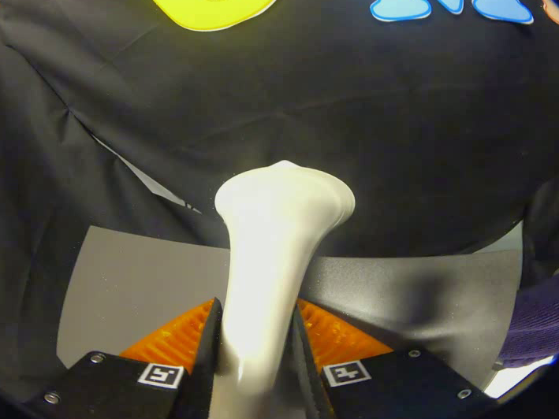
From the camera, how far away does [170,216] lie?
825 millimetres

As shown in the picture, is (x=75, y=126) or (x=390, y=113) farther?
(x=75, y=126)

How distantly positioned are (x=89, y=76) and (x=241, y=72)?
0.424 m

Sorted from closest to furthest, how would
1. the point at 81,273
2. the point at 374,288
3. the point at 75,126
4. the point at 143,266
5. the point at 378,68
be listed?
1. the point at 374,288
2. the point at 143,266
3. the point at 81,273
4. the point at 378,68
5. the point at 75,126

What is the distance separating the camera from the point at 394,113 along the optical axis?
1.488 ft

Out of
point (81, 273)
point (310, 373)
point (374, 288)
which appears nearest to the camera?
point (310, 373)

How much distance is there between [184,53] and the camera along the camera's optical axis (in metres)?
0.456

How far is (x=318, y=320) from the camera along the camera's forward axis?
0.118 metres

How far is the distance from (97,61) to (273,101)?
48.1 cm

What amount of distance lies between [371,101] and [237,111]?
1.014 ft

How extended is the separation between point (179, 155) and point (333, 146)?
0.444 m

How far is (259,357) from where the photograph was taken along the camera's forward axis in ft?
0.347

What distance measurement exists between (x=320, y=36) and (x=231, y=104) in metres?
0.277

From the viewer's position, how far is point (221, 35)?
415 mm

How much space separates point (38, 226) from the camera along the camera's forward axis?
0.532m

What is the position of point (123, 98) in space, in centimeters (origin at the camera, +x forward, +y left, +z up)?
(54.0, 41.4, 34.2)

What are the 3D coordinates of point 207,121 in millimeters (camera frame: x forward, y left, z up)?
(602, 179, 256)

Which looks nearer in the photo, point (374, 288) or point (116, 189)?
point (374, 288)

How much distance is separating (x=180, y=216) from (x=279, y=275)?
0.793 meters

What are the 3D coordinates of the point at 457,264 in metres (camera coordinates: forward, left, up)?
(0.136, -0.117, -0.042)

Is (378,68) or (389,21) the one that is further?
(378,68)

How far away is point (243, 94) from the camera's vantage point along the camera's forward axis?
0.534m

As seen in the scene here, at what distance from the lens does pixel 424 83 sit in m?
0.394
